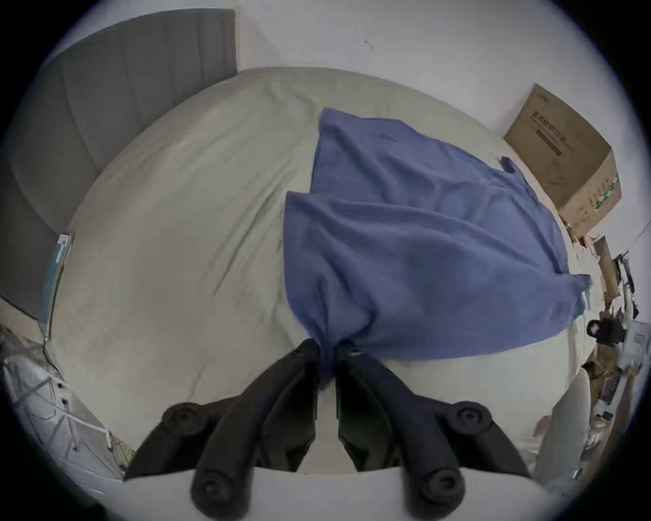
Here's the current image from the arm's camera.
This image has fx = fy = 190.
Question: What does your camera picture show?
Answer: It shows a wide-angle view of a black two-fingered gripper at the edge of a rumpled blue cloth on a pale-sheeted bed.

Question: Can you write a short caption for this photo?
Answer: A robot gripper holds the edge of a blue cloth spread on a bed.

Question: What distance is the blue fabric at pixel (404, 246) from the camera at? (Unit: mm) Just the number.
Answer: 156

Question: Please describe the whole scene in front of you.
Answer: A crumpled blue cloth lies on a bed with a pale sheet and a grey padded headboard, and the black gripper at the bottom is at the cloth's near edge. A cardboard box stands against the white wall at the upper right, with assorted clutter below it. A white metal frame is partly visible at the lower left.

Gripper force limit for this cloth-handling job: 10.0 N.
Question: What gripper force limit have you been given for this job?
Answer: 10.0 N

